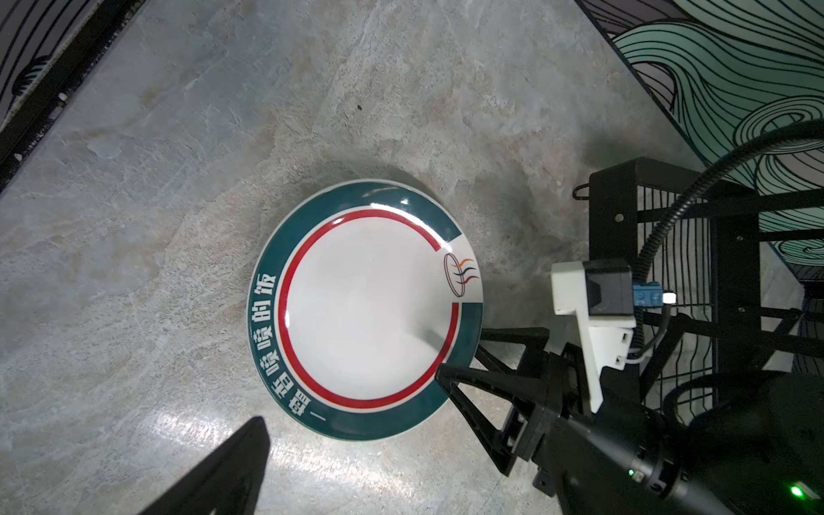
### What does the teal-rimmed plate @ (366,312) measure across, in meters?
roughly 0.204 meters

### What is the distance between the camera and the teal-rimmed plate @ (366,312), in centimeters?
About 25.5 centimeters from the camera.

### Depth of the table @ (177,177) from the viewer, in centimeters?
The depth is 20.7 centimeters.

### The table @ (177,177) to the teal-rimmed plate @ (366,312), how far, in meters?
0.169 meters or so.

